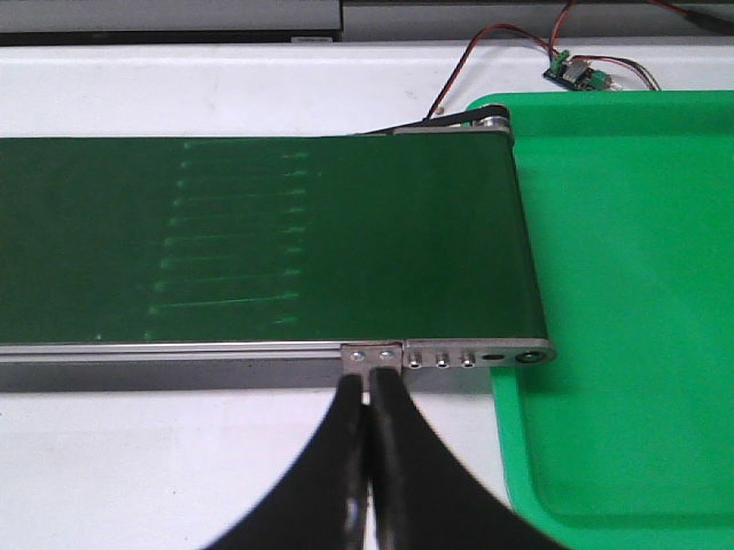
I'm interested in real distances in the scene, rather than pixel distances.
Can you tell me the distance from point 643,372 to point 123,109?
0.452 m

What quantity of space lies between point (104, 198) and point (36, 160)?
60 millimetres

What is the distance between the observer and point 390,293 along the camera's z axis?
1.032 feet

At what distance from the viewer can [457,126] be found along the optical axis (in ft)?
1.239

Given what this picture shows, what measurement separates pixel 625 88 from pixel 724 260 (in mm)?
179

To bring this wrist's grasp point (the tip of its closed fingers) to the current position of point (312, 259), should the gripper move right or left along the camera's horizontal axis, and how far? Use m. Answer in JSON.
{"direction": "left", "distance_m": 0.032}

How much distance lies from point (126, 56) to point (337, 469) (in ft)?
1.778

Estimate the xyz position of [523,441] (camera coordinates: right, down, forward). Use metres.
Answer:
(0.088, 0.098, 0.311)

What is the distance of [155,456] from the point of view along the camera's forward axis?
0.338 metres

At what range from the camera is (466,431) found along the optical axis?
1.122ft

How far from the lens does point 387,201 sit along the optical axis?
1.144 ft

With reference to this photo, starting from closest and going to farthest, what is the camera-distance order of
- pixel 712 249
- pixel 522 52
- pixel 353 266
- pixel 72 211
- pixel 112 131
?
pixel 353 266 → pixel 72 211 → pixel 712 249 → pixel 112 131 → pixel 522 52

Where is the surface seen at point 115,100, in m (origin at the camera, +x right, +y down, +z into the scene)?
(-0.216, -0.141, 0.496)

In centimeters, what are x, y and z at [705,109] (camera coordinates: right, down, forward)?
(26.6, -11.9, 44.3)

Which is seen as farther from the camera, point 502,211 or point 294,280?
point 502,211

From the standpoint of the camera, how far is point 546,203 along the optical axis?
42.8 centimetres

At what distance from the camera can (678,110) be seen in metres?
0.444

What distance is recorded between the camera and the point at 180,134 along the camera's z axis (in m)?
0.474

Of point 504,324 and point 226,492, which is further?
point 226,492

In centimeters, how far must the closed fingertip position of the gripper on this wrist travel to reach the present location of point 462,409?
24.7

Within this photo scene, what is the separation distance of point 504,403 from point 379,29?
372 millimetres

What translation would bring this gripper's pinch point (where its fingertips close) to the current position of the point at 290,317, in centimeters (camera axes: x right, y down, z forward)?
(-4.3, -0.1, 19.1)

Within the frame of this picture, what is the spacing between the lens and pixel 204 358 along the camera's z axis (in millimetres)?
304

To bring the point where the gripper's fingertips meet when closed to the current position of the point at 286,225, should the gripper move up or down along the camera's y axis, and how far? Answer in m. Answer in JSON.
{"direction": "up", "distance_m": 0.054}

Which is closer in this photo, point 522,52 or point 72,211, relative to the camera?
point 72,211

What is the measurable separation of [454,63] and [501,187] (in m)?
0.213

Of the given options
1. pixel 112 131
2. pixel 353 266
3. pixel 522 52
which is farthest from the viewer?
pixel 522 52
